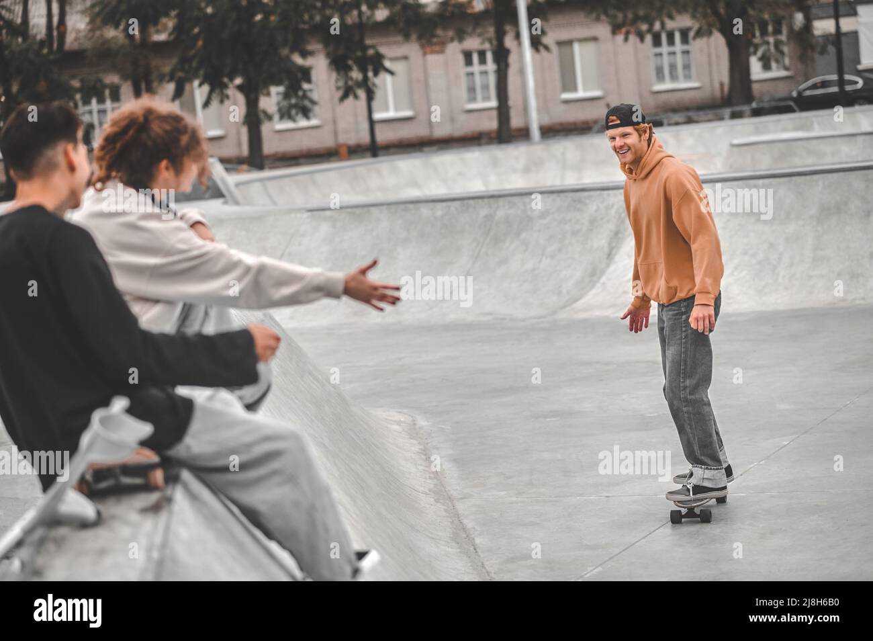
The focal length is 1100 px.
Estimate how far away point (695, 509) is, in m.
5.07
